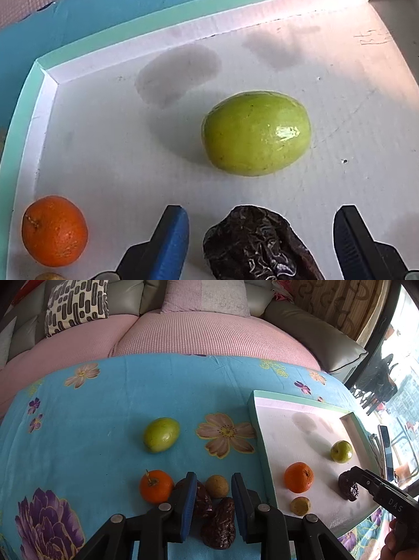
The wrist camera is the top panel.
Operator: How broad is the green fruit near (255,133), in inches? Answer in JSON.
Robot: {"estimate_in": 1.9}
